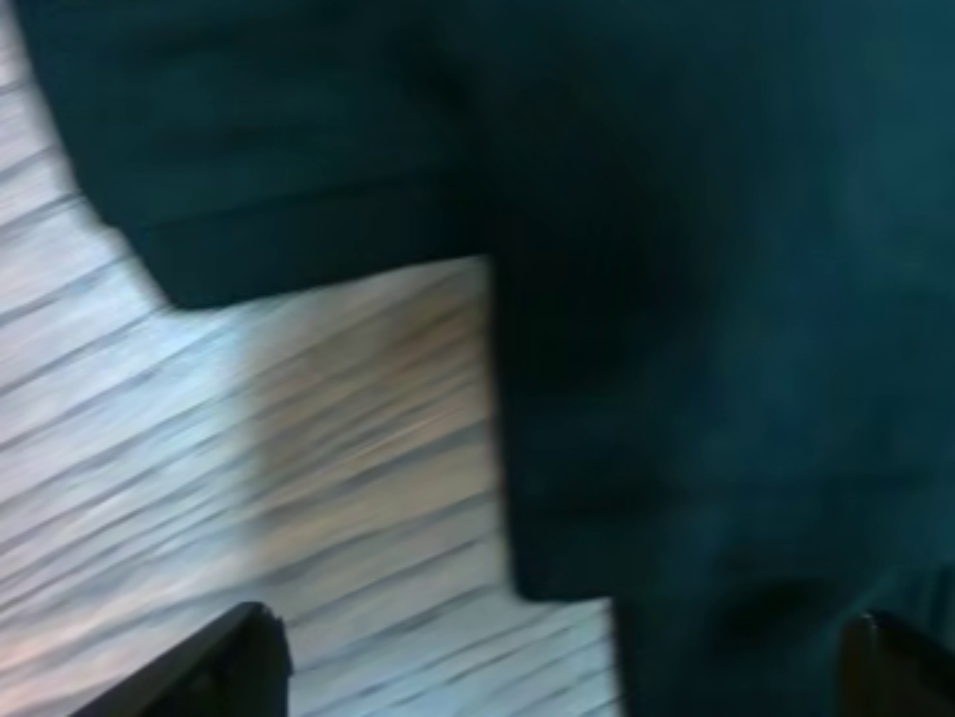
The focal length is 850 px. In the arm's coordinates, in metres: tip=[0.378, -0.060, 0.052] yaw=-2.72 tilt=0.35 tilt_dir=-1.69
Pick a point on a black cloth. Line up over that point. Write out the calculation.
Black cloth: pixel (909, 158)
Where the gripper would land: (501, 500)
Error right in the picture ≈ 0.062 m
Error up in the picture ≈ 0.059 m
Picture right, in the arm's axes = (cos(yaw), sin(yaw)) = (cos(-2.72), sin(-2.72)) = (-0.912, -0.409)
Picture up, in the arm's axes = (-sin(yaw), cos(yaw)) = (0.409, -0.912)
Move = error right × picture right + error up × picture up = 0.062 × (-0.912, -0.409) + 0.059 × (0.409, -0.912) = (-0.032, -0.079) m
New position = tip + move = (0.378, -0.060) + (-0.032, -0.079) = (0.346, -0.139) m
Distance to move = √((-0.032)² + (-0.079)²) = 0.085 m
Lined up before the move (within 0.02 m)? 0.085 ≥ 0.02, so no
